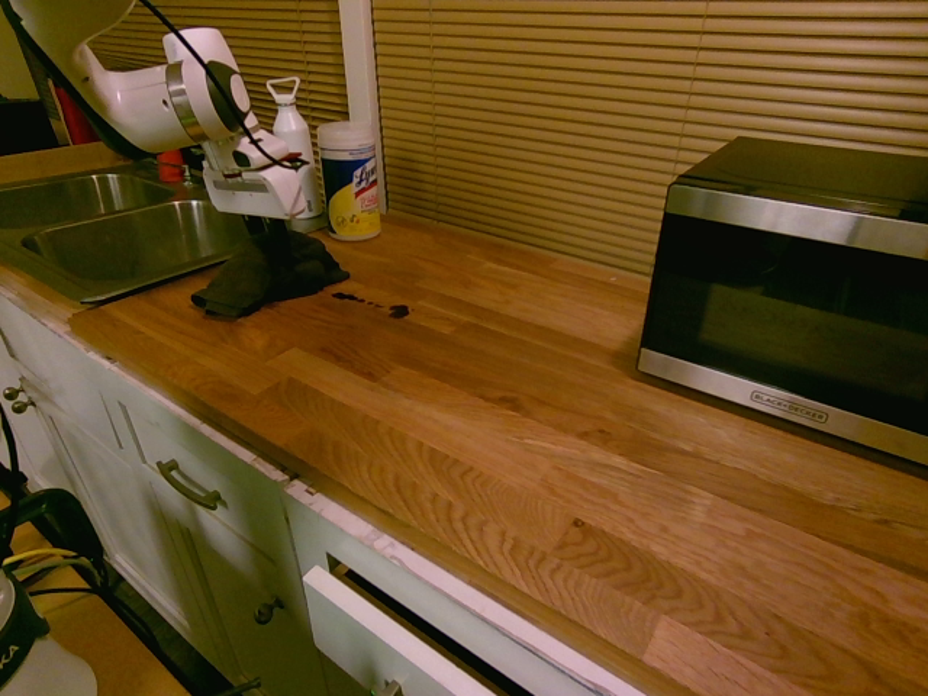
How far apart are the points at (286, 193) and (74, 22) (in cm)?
32.3
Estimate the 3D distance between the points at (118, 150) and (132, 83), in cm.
8.1
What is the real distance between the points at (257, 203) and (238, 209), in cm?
6.1
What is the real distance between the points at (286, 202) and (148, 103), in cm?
20.0
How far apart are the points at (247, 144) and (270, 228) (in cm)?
12.8
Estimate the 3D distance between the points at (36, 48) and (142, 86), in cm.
13.1
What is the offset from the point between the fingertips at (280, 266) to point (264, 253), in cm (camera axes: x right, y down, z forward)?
-2.5, -2.1, -0.4
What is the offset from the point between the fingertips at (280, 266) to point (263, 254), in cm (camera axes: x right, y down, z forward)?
-2.7, -1.8, -0.5
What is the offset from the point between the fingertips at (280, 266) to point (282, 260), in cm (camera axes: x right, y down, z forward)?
1.3, -0.4, -3.4
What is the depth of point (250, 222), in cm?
90.8
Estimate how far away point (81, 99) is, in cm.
62.9
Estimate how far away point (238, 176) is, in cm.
83.1
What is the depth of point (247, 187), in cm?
84.8
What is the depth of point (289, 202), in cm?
81.7
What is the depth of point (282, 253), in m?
0.901
